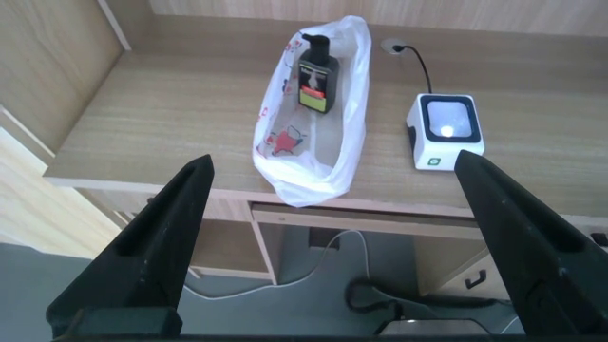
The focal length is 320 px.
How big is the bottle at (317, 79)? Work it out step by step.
Real size: about 12.9 cm
Edge pixels: (315, 110), (320, 35)
Size in the image = sqrt((320 - 315)^2 + (110 - 35)^2) = 75 px
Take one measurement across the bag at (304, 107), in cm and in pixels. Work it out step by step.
Real size: about 15.0 cm
Edge pixels: (263, 99), (363, 119)
Size in the image = sqrt((363 - 263)^2 + (119 - 99)^2) = 102 px
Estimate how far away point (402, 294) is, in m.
1.083
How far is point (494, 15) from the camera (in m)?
0.688
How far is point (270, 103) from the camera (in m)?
0.457
